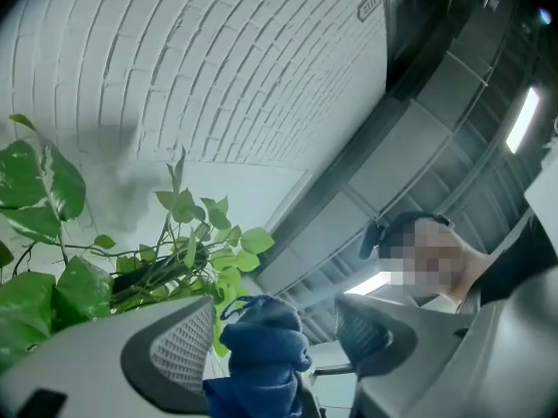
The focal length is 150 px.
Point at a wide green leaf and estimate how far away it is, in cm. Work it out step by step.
Location: (255, 240)
Edge pixels: (248, 230), (263, 252)
Size in the image = sqrt((263 - 248)^2 + (252 - 230)^2) = 27 px
Actual size ≈ 11.5 cm
Depth = focal length * actual size / size in the image = 150 * 11.5 / 27 = 63.9 cm
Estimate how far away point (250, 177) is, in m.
0.998
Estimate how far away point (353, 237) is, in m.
1.818
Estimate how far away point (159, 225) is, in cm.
69.4
